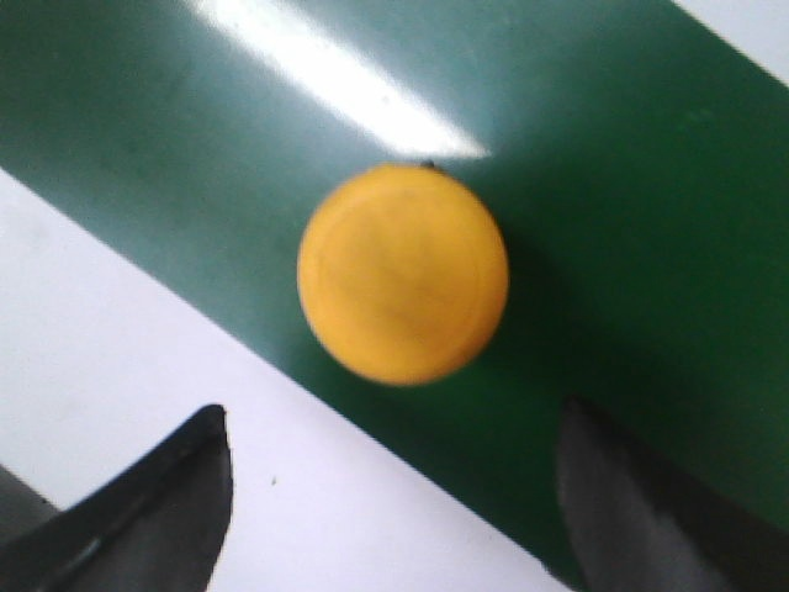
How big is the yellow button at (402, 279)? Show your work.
Physical size ≈ 4.6 cm
Opposite edges: (402, 165), (402, 384)
Apparent size = 384 − 165 = 219 px
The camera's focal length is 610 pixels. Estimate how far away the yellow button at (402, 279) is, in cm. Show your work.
Depth = focal length × physical size / apparent size = 610 × 4.6 / 219 = 12.8 cm
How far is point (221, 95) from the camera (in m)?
0.18
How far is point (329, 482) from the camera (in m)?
0.27
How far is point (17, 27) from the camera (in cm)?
18.1
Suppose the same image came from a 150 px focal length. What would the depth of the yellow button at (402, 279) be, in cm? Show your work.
Depth = focal length × physical size / apparent size = 150 × 4.6 / 219 = 3.2 cm
